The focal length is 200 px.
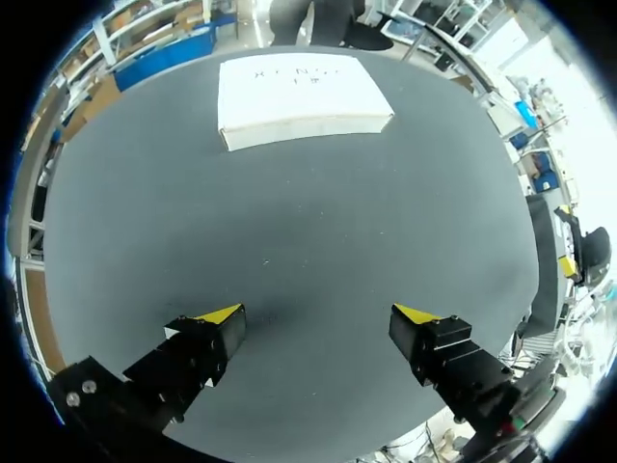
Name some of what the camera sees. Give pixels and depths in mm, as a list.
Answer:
- box (300, 96): 193 mm

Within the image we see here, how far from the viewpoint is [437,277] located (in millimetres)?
230

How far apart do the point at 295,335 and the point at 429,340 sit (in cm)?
14.7

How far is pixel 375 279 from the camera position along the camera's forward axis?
0.212m

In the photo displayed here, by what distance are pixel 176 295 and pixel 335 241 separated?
0.178 metres

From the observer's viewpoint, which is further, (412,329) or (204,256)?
(204,256)

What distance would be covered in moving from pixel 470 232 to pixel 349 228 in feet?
0.708

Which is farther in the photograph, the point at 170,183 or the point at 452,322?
the point at 170,183

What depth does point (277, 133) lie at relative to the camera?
0.662ft

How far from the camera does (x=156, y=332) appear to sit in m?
0.152

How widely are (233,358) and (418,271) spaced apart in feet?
0.757

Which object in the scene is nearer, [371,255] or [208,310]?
[208,310]

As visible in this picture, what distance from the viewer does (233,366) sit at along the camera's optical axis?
0.543 ft

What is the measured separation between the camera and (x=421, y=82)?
312 mm

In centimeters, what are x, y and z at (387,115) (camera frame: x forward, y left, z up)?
(21.5, -8.9, 15.8)

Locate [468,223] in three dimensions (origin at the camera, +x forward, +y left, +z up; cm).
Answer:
(26.0, -24.0, 2.4)

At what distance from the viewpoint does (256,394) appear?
16.3 centimetres

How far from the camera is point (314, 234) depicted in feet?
0.679
